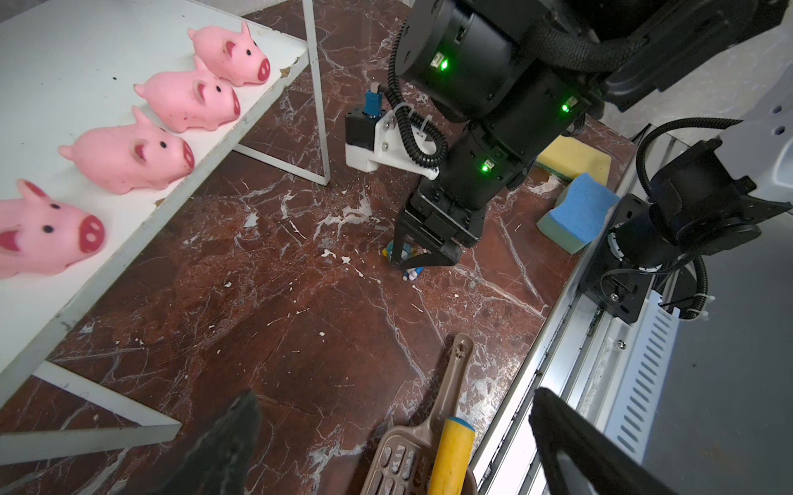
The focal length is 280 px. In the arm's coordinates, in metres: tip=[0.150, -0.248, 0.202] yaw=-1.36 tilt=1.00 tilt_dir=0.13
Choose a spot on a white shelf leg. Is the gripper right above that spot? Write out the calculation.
White shelf leg: at (315, 64)
Spot straight below the gripper: (366, 416)
Offset right in the image ≈ -0.063 m
Offset up in the image ≈ 0.255 m
Image right, in the arm's axes = (cos(yaw), sin(yaw)) = (cos(-1.36), sin(-1.36)) = (0.209, -0.978)
Image up, in the arm's axes = (-sin(yaw), cos(yaw)) = (0.978, 0.209)
Move = offset right * image right + offset up * image up = -0.063 * (0.209, -0.978) + 0.255 * (0.978, 0.209) = (0.236, 0.115) m
Target = tip + move = (0.150, -0.248) + (0.236, 0.115) = (0.386, -0.133) m
Length of the move = sqrt(0.236^2 + 0.115^2) = 0.263 m
Lined up (within 0.02 m)? 0.263 >= 0.02, so no
